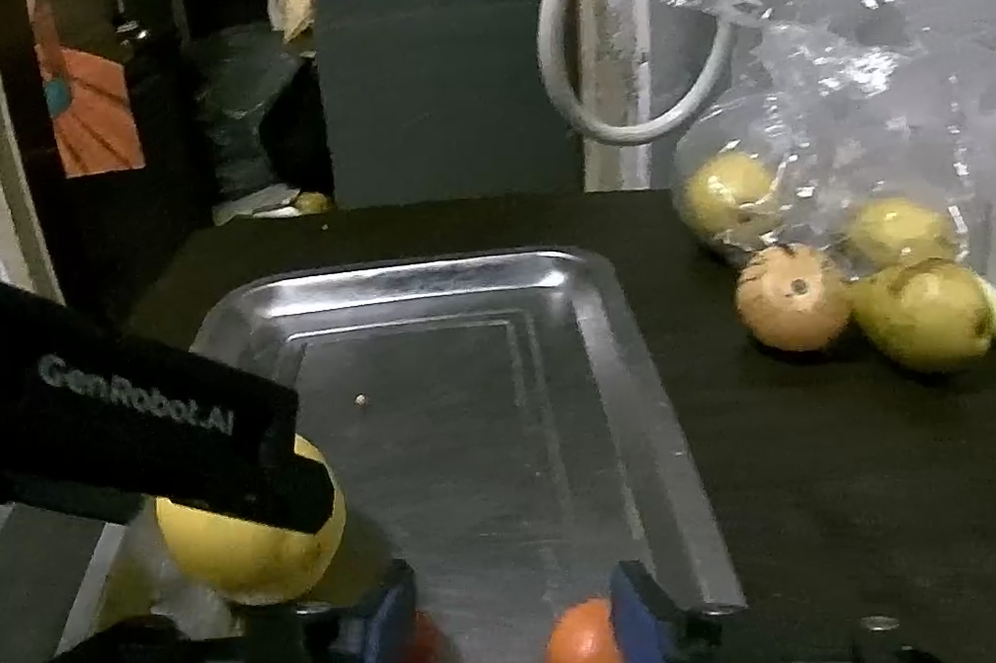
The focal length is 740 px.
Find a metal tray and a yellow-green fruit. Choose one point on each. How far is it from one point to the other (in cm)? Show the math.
Metal tray: at (485, 408), depth ~ 29.8 cm
Yellow-green fruit: at (929, 315), depth ~ 27.3 cm
Gap across the image ~ 19.0 cm
Depth gap = 29.8 - 27.3 = 2.5 cm
Straight-line distance = sqrt(gap across the image**2 + depth gap**2) = sqrt(19.0**2 + 2.5**2) = 19.2 cm
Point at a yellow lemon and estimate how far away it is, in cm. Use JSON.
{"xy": [255, 564], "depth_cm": 19.0}
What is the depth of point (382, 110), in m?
1.05
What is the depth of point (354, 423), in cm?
29.5
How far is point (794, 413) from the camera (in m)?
0.28
